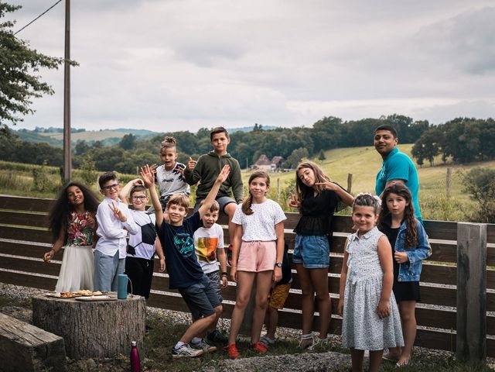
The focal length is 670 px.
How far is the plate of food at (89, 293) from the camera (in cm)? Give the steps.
Opposite edges: (76, 292), (103, 292)
Real span ~ 26.9 cm
Span in the image = 103 - 76 = 27 px
Depth = focal length * real span / span in the image = 670 * 26.9 / 27 = 667.5 cm
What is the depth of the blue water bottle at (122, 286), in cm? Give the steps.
Opposite edges: (123, 273), (122, 299)
Real span ~ 24.8 cm
Span in the image = sqrt((123 - 122)**2 + (299 - 273)**2) = 26 px
Depth = focal length * real span / span in the image = 670 * 24.8 / 26 = 639.1 cm
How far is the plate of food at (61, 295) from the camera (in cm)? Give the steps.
Opposite edges: (45, 295), (77, 295)
Real span ~ 32.8 cm
Span in the image = 77 - 45 = 32 px
Depth = focal length * real span / span in the image = 670 * 32.8 / 32 = 686.7 cm
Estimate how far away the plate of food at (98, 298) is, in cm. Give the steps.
Opposite edges: (74, 298), (116, 297)
Real span ~ 40.7 cm
Span in the image = sqrt((116 - 74)**2 + (298 - 297)**2) = 42 px
Depth = focal length * real span / span in the image = 670 * 40.7 / 42 = 649.3 cm
